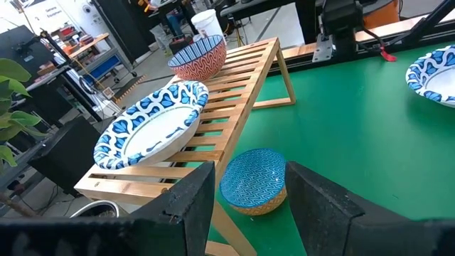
Operator question: is the dark-blue patterned bowl located at (254, 178) on the right of the gripper?
Answer: Yep
vertical gripper-frame offset to the dark-blue patterned bowl located at (254, 178)?
Answer: Down: 6.7 inches
find the forward offset of the dark-blue patterned bowl located at (254, 178) from the fingertips along the approach axis
Answer: 10.5 inches
